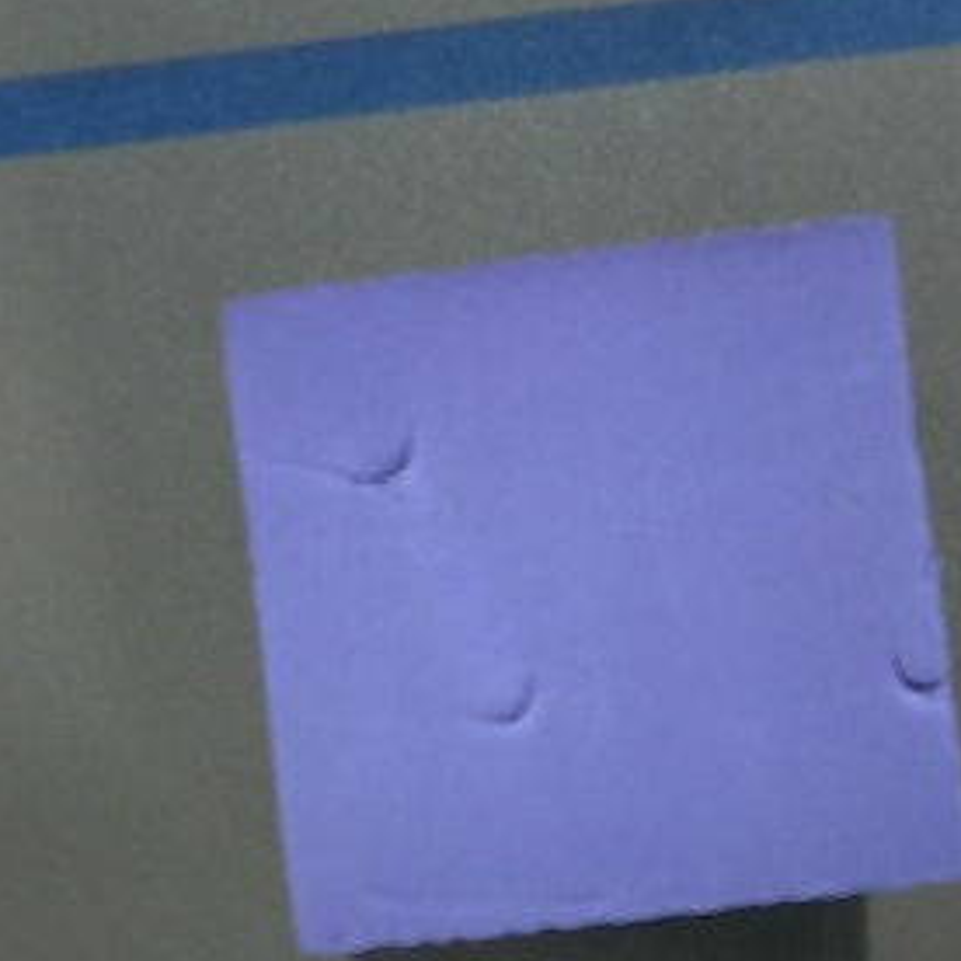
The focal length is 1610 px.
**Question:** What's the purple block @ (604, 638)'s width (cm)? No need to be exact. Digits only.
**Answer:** 6

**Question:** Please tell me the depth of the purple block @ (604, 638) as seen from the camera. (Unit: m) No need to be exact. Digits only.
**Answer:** 0.14

